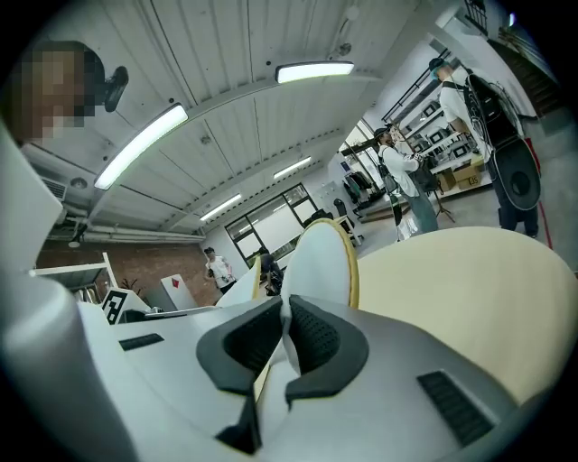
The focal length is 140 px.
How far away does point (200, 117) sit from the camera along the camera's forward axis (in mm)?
1106

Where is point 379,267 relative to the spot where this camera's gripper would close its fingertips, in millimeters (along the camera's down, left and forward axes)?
(132, -445, 453)

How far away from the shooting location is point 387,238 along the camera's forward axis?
89.40 inches

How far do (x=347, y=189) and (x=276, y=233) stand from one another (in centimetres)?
333.0

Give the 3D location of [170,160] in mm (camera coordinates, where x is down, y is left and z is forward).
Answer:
(-1014, 1724, 1531)

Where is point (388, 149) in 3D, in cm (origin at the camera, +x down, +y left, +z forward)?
(-98.0, -125.9, 131.7)

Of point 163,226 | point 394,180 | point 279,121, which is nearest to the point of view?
point 394,180

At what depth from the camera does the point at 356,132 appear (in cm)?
591.4

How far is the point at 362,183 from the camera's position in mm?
4995

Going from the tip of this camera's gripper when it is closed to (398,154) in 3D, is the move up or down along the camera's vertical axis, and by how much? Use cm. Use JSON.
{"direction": "up", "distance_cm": 93.7}

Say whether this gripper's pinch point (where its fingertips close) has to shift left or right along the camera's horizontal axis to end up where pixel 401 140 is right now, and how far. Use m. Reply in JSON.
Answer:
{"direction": "right", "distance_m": 2.235}

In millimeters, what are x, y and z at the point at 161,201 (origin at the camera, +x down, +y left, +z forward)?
(-530, 2474, 2107)

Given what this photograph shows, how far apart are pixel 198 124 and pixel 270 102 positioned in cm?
111.7

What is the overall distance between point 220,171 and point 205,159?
0.582 metres

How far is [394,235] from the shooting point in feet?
7.301

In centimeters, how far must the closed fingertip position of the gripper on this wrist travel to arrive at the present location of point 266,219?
490.3

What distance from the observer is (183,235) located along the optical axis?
322.7 cm

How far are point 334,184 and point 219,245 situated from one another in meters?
4.895

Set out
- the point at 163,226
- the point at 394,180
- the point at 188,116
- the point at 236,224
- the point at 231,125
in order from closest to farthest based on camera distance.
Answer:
the point at 188,116 → the point at 394,180 → the point at 231,125 → the point at 163,226 → the point at 236,224

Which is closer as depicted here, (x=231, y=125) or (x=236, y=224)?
(x=231, y=125)

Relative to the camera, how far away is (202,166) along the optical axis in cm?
212.7

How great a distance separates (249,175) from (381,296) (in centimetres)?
335.8

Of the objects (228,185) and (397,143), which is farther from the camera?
(228,185)

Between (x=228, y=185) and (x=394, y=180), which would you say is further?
(x=228, y=185)

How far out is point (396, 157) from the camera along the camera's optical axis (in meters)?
1.266

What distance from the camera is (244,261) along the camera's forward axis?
4726 millimetres

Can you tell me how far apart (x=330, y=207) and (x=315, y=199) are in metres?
0.650
